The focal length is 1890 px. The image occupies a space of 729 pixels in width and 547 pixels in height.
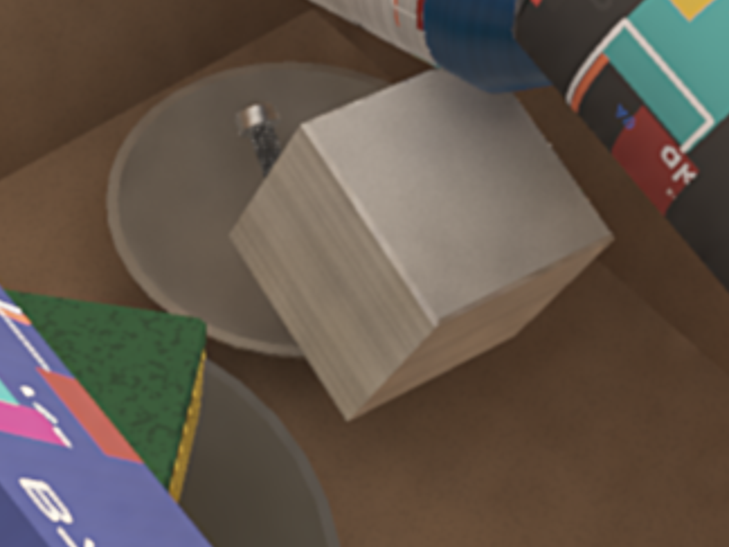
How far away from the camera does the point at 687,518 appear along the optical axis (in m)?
0.503

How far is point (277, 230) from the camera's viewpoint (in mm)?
472

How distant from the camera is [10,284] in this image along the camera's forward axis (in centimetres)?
53.0

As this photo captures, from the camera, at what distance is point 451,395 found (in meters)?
0.521

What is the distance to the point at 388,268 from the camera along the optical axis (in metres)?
0.441

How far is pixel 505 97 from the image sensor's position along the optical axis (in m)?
0.472
